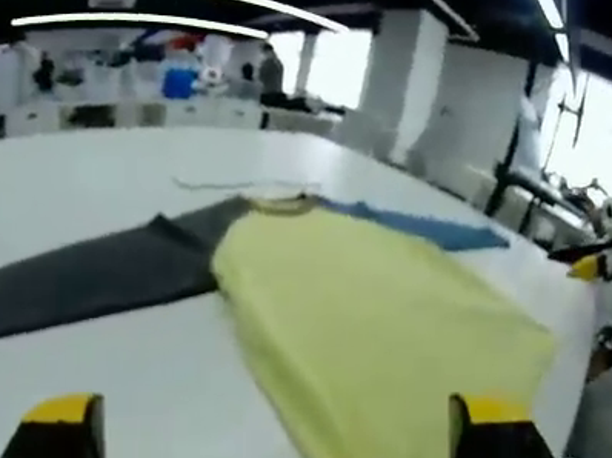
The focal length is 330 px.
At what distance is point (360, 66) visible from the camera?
5.005m

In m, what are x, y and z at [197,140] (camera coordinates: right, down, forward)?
(-0.298, -0.254, 0.862)

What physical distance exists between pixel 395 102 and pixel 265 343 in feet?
15.011

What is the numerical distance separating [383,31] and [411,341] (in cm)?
508.3

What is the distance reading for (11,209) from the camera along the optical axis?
315 mm

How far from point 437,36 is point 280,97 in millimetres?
2905

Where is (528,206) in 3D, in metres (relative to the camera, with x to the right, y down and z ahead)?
(1.434, -0.180, 1.750)

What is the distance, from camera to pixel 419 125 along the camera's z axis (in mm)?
4428

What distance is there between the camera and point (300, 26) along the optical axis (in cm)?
562.9

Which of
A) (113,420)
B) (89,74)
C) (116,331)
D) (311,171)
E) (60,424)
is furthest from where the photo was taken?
(89,74)

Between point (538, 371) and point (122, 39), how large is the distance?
22.594ft

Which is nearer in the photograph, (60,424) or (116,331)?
(60,424)

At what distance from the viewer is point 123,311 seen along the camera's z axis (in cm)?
22.3

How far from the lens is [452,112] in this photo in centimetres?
456.3

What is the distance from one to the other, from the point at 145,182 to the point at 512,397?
0.568 m

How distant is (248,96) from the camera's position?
413.3 cm

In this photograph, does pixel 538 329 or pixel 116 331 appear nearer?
pixel 116 331

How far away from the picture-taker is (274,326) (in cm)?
24.0

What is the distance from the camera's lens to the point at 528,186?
0.816m

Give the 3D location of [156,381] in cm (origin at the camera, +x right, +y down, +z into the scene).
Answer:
(-9.3, 9.5, 17.3)

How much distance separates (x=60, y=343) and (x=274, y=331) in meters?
0.162

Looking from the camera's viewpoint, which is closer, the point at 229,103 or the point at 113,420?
the point at 113,420

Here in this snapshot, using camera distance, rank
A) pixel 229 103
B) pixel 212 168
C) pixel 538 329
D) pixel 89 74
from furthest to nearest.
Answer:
pixel 229 103 → pixel 89 74 → pixel 212 168 → pixel 538 329
